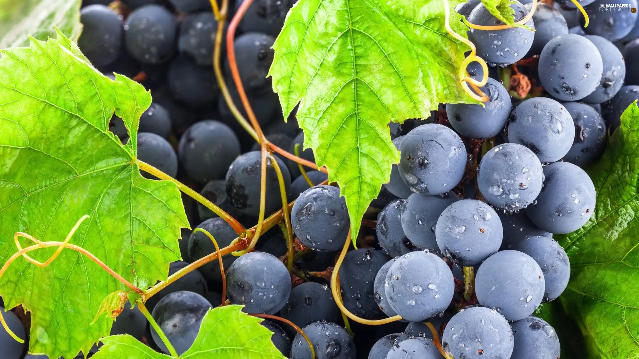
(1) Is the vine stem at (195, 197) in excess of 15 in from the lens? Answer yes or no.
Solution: no
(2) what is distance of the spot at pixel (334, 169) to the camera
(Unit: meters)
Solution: 0.159 m
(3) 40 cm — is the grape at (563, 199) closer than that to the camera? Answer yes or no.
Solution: yes
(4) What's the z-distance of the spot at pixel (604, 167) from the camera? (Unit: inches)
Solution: 7.0 in
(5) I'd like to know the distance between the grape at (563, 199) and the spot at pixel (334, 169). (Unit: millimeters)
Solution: 50 mm
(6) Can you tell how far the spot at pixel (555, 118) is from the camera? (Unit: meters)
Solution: 0.159 m
